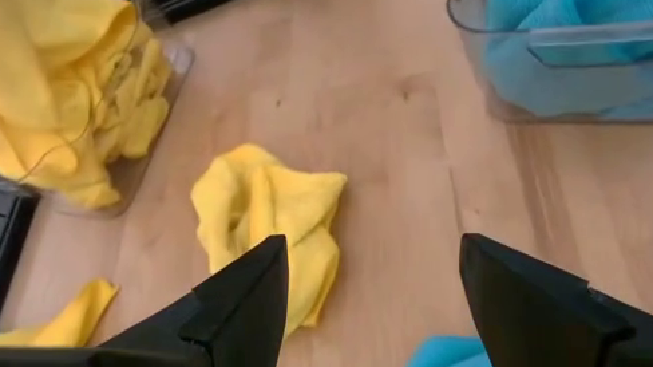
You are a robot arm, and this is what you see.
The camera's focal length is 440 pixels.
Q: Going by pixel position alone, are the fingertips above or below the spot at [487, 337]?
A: The fingertips appear above the spot at [487, 337] in the photo.
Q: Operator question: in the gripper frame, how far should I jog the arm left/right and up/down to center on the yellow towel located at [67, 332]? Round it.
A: The alignment correction needed for the yellow towel located at [67, 332] in the gripper's frame is 10 in left and 8 in down.
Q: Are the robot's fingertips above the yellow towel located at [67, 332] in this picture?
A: Yep.
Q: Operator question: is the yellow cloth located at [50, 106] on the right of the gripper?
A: nope
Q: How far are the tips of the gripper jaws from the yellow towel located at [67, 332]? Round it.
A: From the end effector fingertips to the yellow towel located at [67, 332] it is 15 in.
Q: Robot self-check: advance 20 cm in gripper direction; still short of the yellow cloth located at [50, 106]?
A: yep
